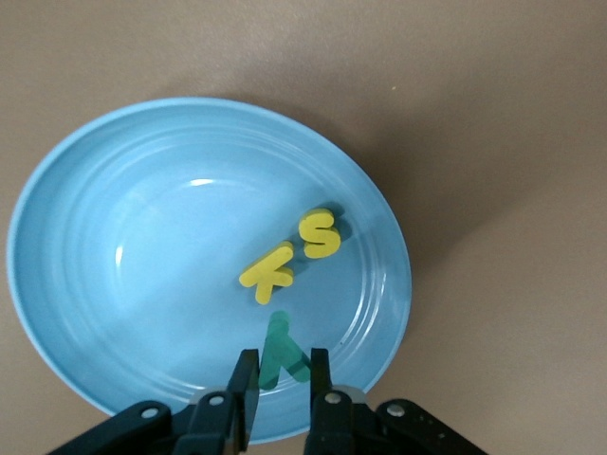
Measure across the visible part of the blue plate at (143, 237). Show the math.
Actual size ~ 18.7 cm
Edge pixels: (6, 270), (401, 233)
Apparent size = sqrt((401 - 6)**2 + (270 - 233)**2) = 397 px
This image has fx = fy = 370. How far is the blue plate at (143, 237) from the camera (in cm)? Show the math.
Distance = focal length * actual size / apparent size = 370 * 18.7 / 397 = 17.4 cm
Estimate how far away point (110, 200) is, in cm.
18.3
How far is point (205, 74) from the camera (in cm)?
16.9
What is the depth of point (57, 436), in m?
0.244
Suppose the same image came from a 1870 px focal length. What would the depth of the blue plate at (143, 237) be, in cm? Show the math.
Distance = focal length * actual size / apparent size = 1870 * 18.7 / 397 = 88.1 cm
